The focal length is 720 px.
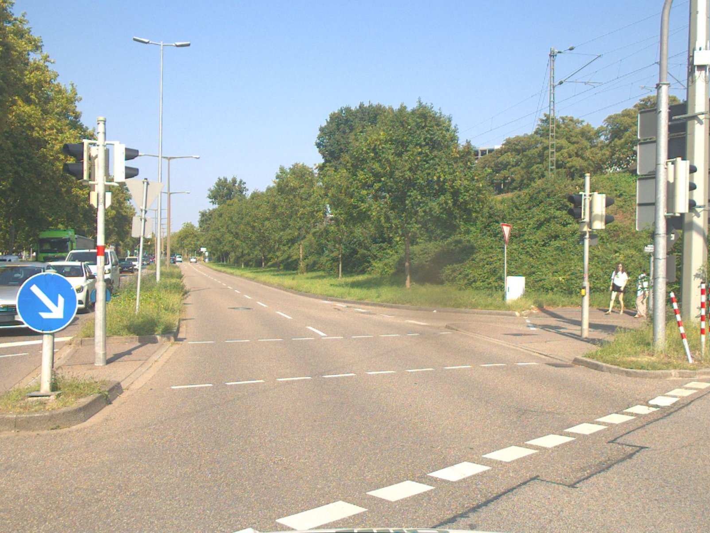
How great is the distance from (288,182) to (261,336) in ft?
153

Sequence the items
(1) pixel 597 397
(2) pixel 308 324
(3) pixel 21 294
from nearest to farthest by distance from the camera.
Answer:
(3) pixel 21 294 → (1) pixel 597 397 → (2) pixel 308 324

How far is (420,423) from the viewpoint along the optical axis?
278 inches

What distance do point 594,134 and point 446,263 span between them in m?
48.5

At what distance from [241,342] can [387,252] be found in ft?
119

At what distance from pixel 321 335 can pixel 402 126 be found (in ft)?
64.9

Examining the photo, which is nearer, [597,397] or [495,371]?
[597,397]

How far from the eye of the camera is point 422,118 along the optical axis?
31.9 meters

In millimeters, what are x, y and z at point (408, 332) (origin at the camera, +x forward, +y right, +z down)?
(16587, 1222, 1443)

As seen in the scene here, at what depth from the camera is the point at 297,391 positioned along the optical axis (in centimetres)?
885

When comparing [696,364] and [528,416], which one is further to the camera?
[696,364]

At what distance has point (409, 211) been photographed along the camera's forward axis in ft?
106

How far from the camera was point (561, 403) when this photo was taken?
27.0 feet

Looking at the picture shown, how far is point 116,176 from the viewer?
34.9 feet

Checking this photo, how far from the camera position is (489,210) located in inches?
1501

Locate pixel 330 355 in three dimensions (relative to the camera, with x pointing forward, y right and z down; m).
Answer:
(12.44, -0.43, 1.46)

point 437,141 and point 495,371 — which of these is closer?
point 495,371

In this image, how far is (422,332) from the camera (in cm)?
1647

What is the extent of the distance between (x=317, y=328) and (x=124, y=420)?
10152 mm

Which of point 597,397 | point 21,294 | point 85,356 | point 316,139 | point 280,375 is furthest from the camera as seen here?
point 316,139

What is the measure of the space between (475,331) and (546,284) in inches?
495

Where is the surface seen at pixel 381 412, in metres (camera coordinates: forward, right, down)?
(7.60, 0.28, 1.48)

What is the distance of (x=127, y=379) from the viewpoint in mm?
9646
